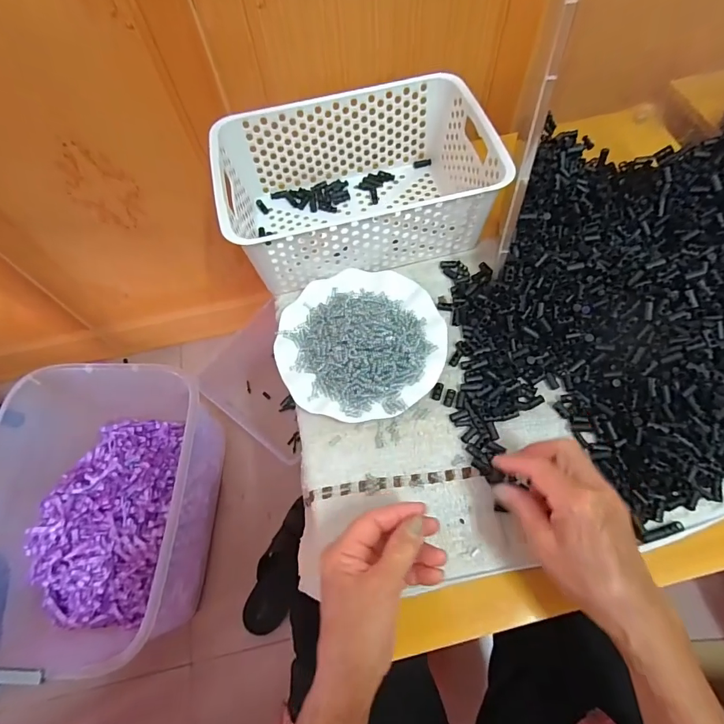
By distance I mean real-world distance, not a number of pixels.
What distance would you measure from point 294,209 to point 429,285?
0.223 m

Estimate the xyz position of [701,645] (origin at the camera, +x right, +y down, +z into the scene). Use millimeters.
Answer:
(613, 513, 757)

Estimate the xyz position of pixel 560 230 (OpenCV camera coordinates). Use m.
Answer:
(0.222, -0.148, 0.469)

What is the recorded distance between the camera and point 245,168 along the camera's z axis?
540mm

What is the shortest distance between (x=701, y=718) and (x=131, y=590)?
83.2 cm

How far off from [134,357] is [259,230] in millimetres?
685

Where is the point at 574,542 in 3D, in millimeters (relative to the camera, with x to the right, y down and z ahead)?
(147, 125, 290)

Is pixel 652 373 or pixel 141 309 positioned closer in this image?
pixel 652 373

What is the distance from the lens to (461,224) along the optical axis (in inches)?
18.78

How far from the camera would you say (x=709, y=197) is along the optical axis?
0.452 meters

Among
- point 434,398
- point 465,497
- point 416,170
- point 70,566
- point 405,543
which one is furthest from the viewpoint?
point 70,566

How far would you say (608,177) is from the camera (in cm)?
49.4

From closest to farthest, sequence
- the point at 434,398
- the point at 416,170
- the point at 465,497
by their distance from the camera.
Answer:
the point at 465,497 → the point at 434,398 → the point at 416,170

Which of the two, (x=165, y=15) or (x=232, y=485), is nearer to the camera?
(x=165, y=15)

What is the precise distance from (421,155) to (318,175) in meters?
0.148

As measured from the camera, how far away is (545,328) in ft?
1.481

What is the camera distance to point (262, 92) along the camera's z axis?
0.569 metres

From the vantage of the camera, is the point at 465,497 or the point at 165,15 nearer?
the point at 465,497

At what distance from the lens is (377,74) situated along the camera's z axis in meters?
0.585

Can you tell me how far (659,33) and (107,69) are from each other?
673 millimetres

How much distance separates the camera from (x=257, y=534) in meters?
0.856

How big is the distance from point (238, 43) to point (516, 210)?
40.8 centimetres

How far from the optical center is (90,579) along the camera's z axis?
747 mm
